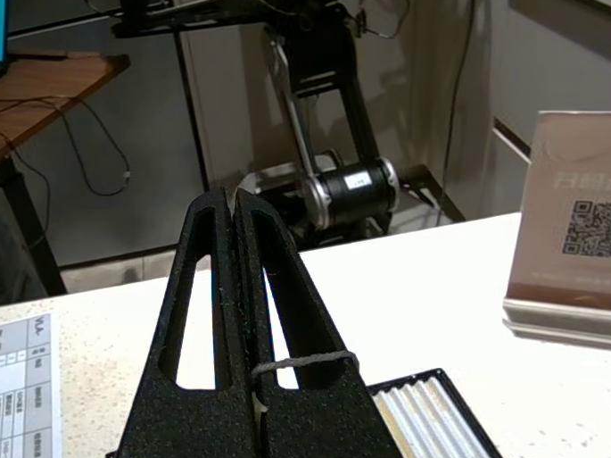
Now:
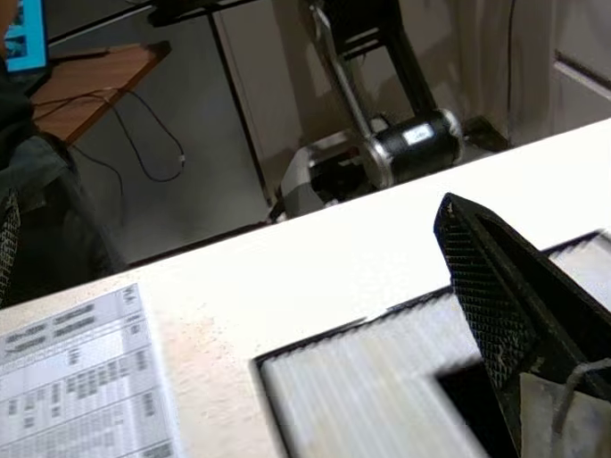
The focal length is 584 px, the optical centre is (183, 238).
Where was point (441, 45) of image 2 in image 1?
[394, 92]
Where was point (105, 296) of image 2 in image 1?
[16, 324]
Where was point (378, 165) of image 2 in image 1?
[317, 204]
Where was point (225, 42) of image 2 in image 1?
[188, 60]
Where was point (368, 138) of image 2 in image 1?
[311, 177]
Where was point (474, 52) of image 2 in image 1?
[423, 105]
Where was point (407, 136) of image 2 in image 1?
[347, 180]
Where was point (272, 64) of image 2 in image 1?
[231, 88]
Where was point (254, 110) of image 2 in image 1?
[209, 130]
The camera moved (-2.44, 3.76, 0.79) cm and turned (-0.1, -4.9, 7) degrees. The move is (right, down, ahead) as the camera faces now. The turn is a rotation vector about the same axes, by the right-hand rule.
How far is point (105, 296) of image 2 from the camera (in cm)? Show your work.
Same point in image 1: (16, 324)
Lens distortion: small
With the camera's turn undone = (16, 324) rotated by (0.1, 4.9, -7) degrees = (80, 338)
Shift in y = 338 - 296 = 42 px
Pixels from centre = 338 - 238 = 100 px
Depth = (focal length × move down - pixels from centre × move ahead) / shift = (584 × 3.76 - 100 × 0.79) / 42 = (2195.84 - 79) / 42 = 2116.84 / 42 = 50.4 cm
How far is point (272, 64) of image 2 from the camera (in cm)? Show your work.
Same point in image 1: (231, 88)
Lens distortion: small
With the camera's turn undone = (231, 88) rotated by (0.1, 4.9, -7) degrees = (263, 78)
Shift in y = 78 - 64 = 14 px
Pixels from centre = 78 - 238 = -160 px
Depth = (focal length × move down - pixels from centre × move ahead) / shift = (584 × 3.76 - (-160) × 0.79) / 14 = (2195.84 - (-126.4)) / 14 = 2322.24 / 14 = 165.9 cm
